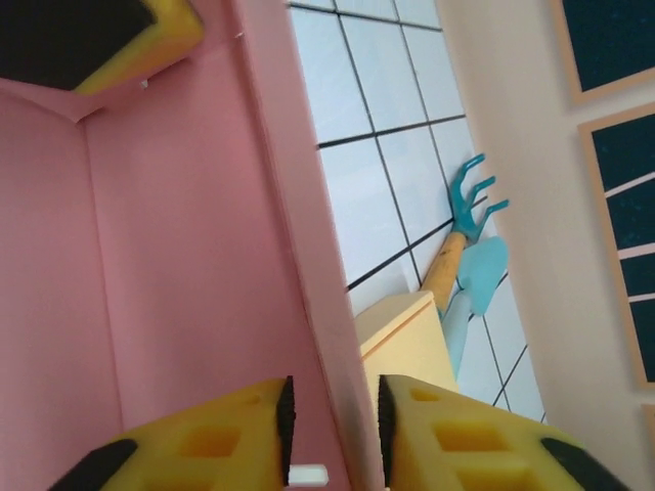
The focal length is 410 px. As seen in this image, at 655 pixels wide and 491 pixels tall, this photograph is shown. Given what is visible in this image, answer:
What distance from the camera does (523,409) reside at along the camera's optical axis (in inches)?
18.89

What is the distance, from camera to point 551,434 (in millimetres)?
63

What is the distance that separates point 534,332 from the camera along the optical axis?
537 millimetres

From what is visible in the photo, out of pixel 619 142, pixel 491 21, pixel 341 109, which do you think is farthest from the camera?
pixel 491 21

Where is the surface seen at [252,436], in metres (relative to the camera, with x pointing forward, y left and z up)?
(0.064, 0.012, -0.030)

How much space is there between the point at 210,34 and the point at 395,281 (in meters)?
0.24

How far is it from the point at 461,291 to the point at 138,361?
0.31 metres

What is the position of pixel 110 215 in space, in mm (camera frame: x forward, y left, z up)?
(164, 89, 14)

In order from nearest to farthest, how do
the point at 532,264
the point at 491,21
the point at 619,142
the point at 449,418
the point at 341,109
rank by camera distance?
the point at 449,418, the point at 341,109, the point at 619,142, the point at 491,21, the point at 532,264

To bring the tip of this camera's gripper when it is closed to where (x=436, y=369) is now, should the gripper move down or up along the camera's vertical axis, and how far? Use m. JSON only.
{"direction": "down", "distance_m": 0.047}

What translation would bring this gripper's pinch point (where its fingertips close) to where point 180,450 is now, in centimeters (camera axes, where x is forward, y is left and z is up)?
(-2.7, 2.6, 0.1)

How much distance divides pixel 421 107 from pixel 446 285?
180 millimetres

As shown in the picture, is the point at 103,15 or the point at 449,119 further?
the point at 449,119

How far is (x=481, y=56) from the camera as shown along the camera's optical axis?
475mm

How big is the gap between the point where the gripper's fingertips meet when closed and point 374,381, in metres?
0.14

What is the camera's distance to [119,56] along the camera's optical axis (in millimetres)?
103

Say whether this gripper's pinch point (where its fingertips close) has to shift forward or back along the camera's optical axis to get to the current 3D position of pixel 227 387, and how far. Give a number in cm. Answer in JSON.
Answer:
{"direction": "forward", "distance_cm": 5.8}

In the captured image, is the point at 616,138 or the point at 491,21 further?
the point at 491,21

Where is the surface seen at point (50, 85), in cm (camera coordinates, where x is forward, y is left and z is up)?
(10.8, 7.5, 4.5)

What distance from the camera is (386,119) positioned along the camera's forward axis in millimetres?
350

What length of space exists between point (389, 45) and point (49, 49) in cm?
33.2

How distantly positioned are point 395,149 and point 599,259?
0.987 ft

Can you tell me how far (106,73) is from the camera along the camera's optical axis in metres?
0.11

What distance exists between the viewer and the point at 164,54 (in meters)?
0.12

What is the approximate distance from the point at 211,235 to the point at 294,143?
55 mm

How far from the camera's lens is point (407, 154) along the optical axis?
0.37 m
